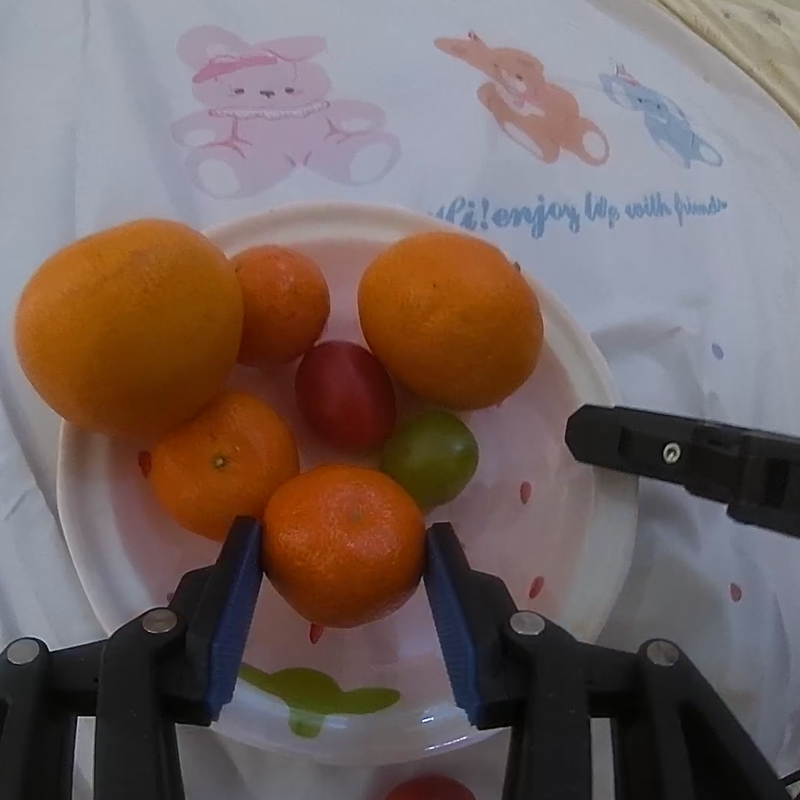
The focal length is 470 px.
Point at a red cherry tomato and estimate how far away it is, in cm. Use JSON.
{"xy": [344, 391], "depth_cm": 14.8}
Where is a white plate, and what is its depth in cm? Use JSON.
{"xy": [369, 691], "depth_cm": 12.5}
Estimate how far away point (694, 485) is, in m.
0.102
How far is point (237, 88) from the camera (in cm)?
20.9
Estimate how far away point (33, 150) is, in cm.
16.8
